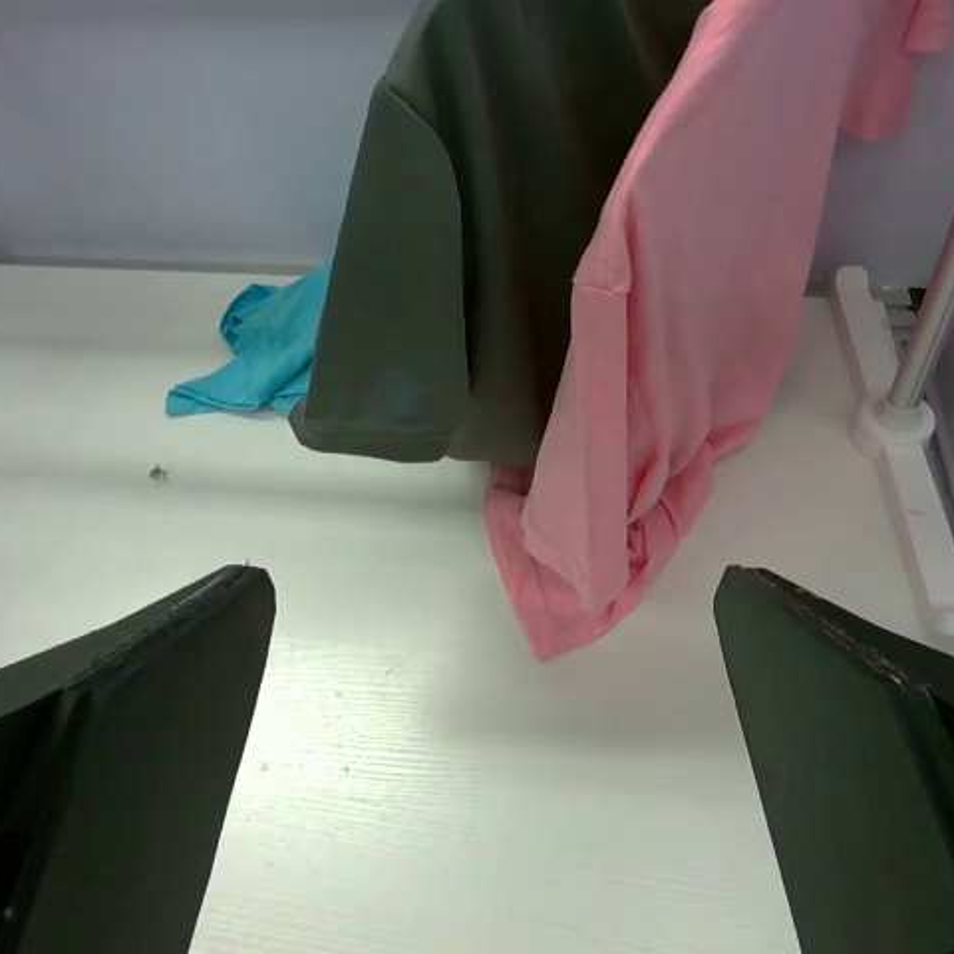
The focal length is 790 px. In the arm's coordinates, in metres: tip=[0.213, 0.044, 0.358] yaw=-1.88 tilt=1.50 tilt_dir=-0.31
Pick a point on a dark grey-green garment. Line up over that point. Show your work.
Dark grey-green garment: at (511, 104)
Going straight down, the gripper lands at: (530, 901)
Error right in the picture ≈ 0.007 m (measured parallel to the ground, though from here the point appears left of the landing spot)
Error up in the picture ≈ 0.231 m
Picture right, in the arm's axes = (cos(yaw), sin(yaw)) = (cos(-1.88), sin(-1.88)) = (-0.304, -0.953)
Picture up, in the arm's axes = (-sin(yaw), cos(yaw)) = (0.953, -0.304)
Move = error right * picture right + error up * picture up = 0.007 * (-0.304, -0.953) + 0.231 * (0.953, -0.304) = (0.218, -0.077) m
New position = tip + move = (0.213, 0.044) + (0.218, -0.077) = (0.431, -0.033) m
Distance to move = sqrt(0.218^2 + (-0.077)^2) = 0.231 m
Lined up before the move (within 0.02 m)? 0.231 >= 0.02, so no
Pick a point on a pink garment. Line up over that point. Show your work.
Pink garment: at (619, 487)
Going straight down, the gripper lands at: (530, 901)
Error right in the picture ≈ 0.051 m
Error up in the picture ≈ 0.147 m
Picture right, in the arm's axes = (cos(yaw), sin(yaw)) = (cos(-1.88), sin(-1.88)) = (-0.304, -0.953)
Picture up, in the arm's axes = (-sin(yaw), cos(yaw)) = (0.953, -0.304)
Move = error right * picture right + error up * picture up = 0.051 * (-0.304, -0.953) + 0.147 * (0.953, -0.304) = (0.125, -0.093) m
New position = tip + move = (0.213, 0.044) + (0.125, -0.093) = (0.338, -0.049) m
Distance to move = sqrt(0.125^2 + (-0.093)^2) = 0.156 m
Lined up before the move (within 0.02 m)? 0.156 >= 0.02, so no
